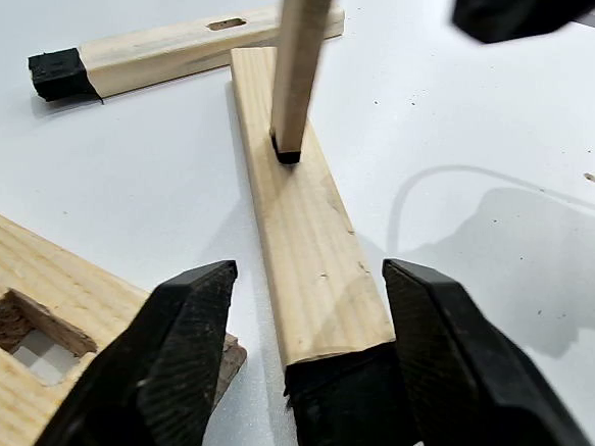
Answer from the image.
The depth of the cap located at (346,415) is 8.2 cm.
Between the spot at (248,316) and the spot at (127,188), the one lying at greater depth is the spot at (127,188).
The real-world distance between the short crossbar located at (299,54) and the leg located at (305,216) is approximately 5.8 cm.
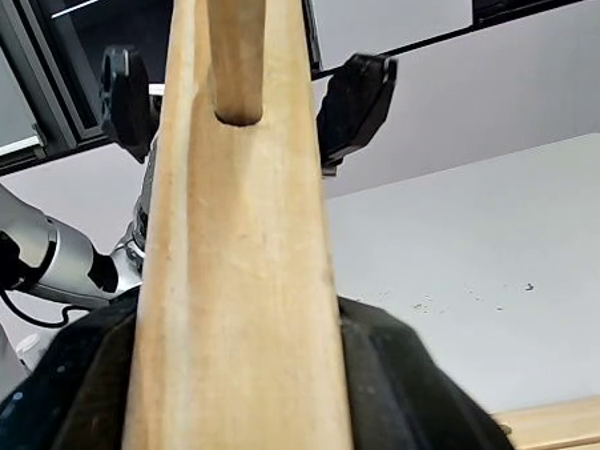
The depth of the spot at (499,349) is 39.6 cm.
Between the spot at (169,278) and the spot at (466,325), the one lying at greater depth is the spot at (466,325).
The real-world distance between the spot at (466,325) and the spot at (442,197) is approximately 34.4 cm.
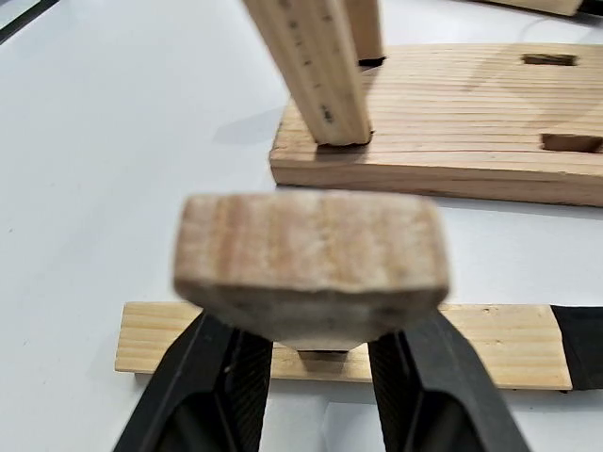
The depth of the spot at (310,150) is 18.3 cm.
Between the spot at (536,24) and the spot at (315,71), the one lying at greater depth is the spot at (536,24).
The real-world distance between the spot at (536,24) and the spot at (428,141) is approximately 20.8 cm.
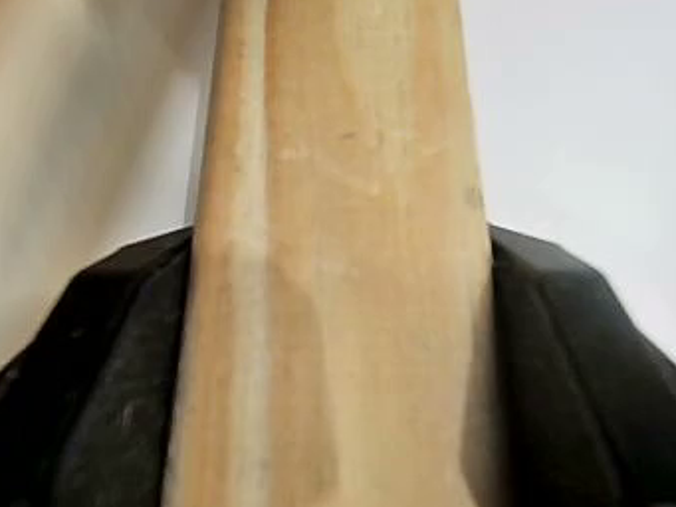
The depth of the leg located at (334,294) is 8.0 cm.
The real-world distance between the leg located at (334,294) and the spot at (163,406) is approximately 2.5 cm.
